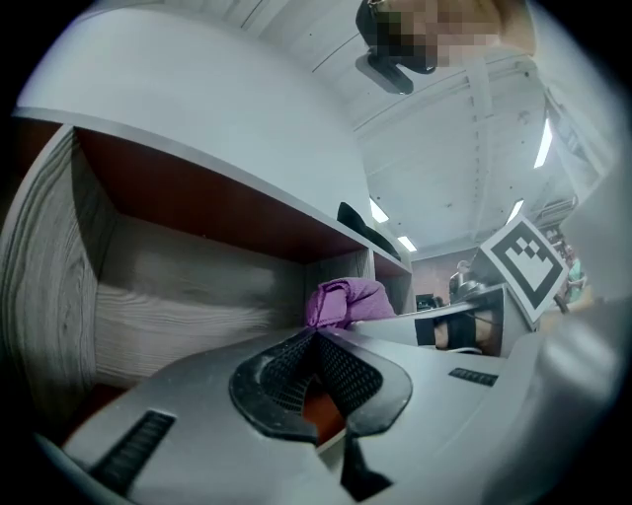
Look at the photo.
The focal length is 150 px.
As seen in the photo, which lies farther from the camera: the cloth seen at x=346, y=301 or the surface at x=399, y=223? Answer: The more distant is the surface at x=399, y=223.
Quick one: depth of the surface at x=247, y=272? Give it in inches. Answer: Approximately 7.9 in.
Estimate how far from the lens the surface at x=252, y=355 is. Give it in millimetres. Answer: 62 mm from the camera.
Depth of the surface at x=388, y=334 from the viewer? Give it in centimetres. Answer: 9.6 cm or so.
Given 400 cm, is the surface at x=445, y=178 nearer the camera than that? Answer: Yes
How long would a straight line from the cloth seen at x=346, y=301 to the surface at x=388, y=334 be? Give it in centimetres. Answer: They're about 4.9 cm apart.
